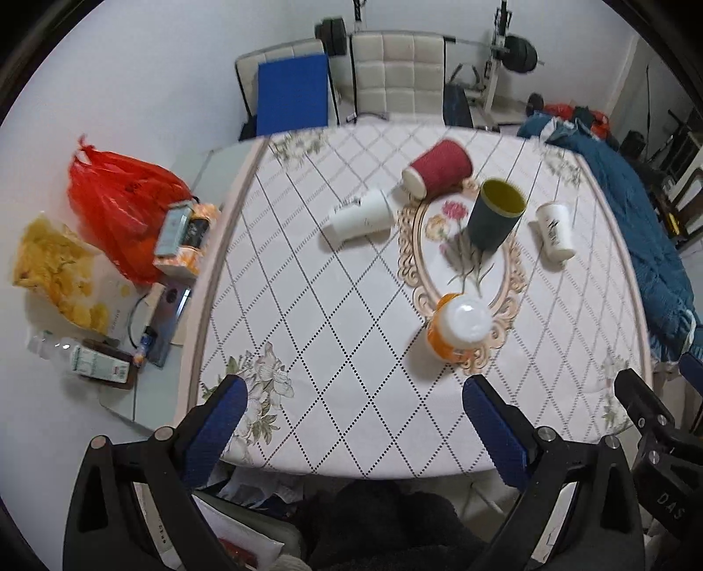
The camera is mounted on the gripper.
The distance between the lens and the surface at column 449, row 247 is 41.7 cm.
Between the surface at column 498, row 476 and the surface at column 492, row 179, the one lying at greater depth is the surface at column 498, row 476.
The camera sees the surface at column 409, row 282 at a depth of 40.1 cm.
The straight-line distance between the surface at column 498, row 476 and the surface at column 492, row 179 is 113.4 cm.
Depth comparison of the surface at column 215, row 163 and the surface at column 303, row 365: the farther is the surface at column 215, row 163.
